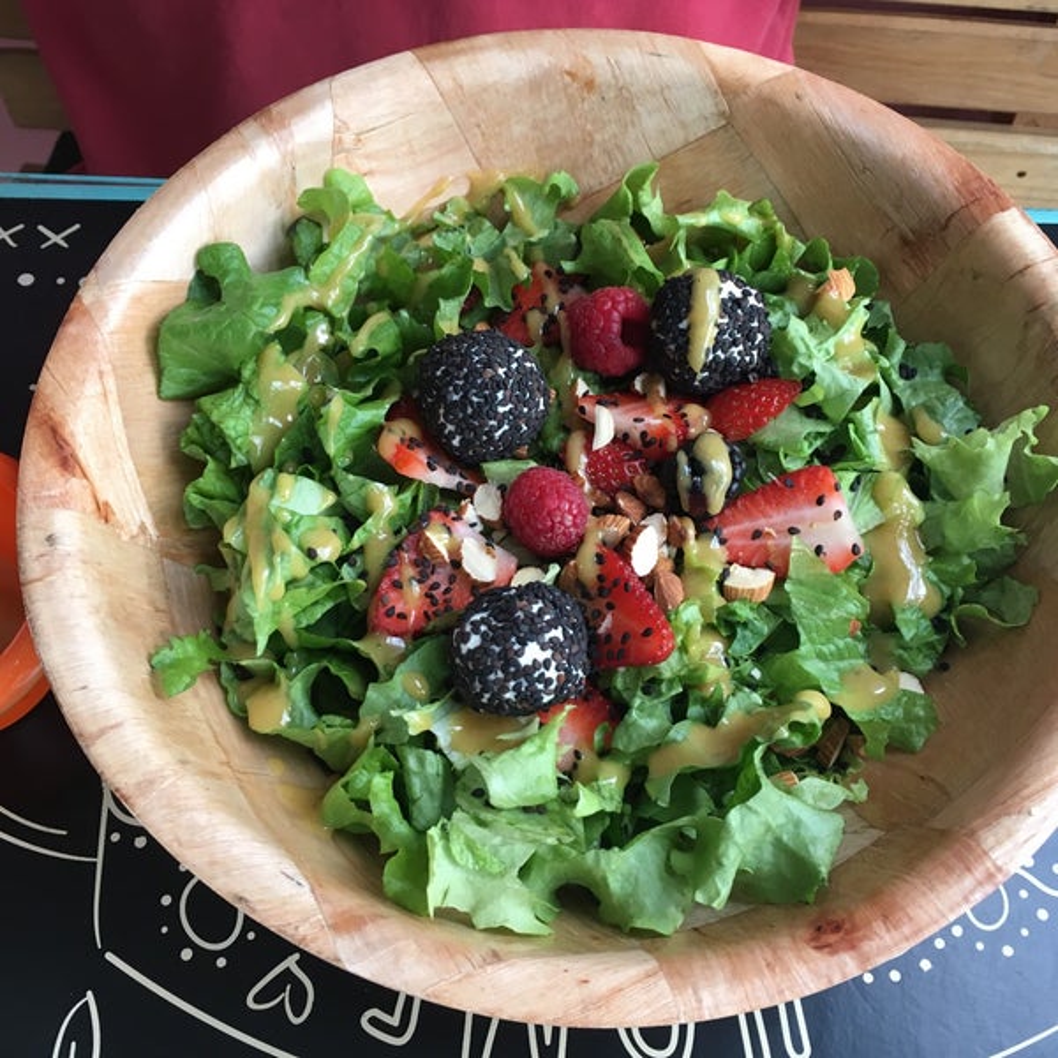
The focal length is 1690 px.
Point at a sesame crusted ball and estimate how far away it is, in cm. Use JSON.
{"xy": [521, 649], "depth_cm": 35.9}
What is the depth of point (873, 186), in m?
0.420
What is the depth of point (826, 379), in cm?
40.3
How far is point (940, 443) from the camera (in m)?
0.410
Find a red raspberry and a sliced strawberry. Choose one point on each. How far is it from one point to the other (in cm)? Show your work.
Red raspberry: pixel (545, 512), depth ≈ 38.6 cm
Sliced strawberry: pixel (787, 521), depth ≈ 39.9 cm
Difference across the image ≈ 5.7 cm
Depth difference = 39.9 − 38.6 = 1.3 cm
Straight-line distance = √(difference across the image² + depth difference²) = √(5.7² + 1.3²) = 5.8 cm
